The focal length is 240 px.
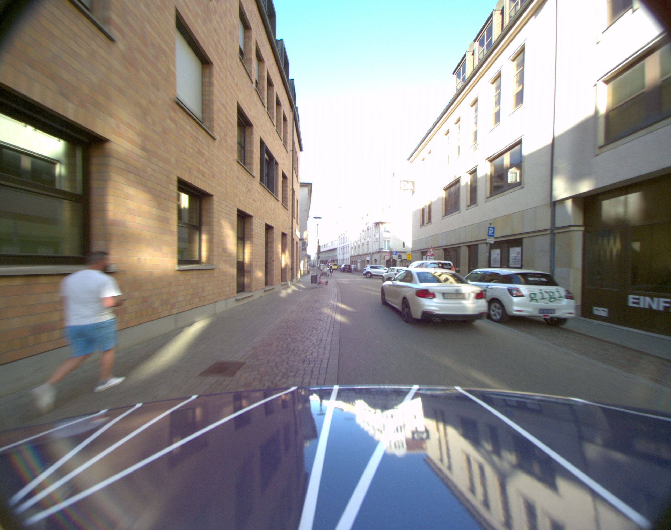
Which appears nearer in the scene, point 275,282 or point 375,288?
point 275,282

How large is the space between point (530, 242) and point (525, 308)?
18.7ft

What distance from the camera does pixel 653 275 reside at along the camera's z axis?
242 inches

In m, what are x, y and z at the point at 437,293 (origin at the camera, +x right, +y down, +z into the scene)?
(2.20, 0.56, 5.14)

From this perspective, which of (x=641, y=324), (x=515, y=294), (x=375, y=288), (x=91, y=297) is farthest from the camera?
(x=375, y=288)

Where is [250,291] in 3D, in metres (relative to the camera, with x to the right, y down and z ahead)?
(-3.59, 1.01, 9.80)

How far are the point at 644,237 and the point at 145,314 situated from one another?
40.4ft

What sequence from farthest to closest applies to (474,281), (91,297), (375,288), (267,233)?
(375,288), (267,233), (474,281), (91,297)

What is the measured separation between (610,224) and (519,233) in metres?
3.11

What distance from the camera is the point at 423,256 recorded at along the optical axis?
21.3m

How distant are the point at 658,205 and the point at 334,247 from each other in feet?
224

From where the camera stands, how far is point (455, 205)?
1600 cm

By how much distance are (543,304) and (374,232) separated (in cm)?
3290

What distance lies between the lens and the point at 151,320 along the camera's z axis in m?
4.72

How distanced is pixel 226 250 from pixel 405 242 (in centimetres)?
3313

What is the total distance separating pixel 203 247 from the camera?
6.75 metres

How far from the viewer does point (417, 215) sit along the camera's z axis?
22.3m

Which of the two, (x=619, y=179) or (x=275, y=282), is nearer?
(x=619, y=179)

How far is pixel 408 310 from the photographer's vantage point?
5703 millimetres

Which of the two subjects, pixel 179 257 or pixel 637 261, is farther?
pixel 637 261

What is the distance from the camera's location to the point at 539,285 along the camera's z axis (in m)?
6.02

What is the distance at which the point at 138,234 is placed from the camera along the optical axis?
4392 millimetres

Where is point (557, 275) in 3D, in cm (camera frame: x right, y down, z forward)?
(797, 29, 852)
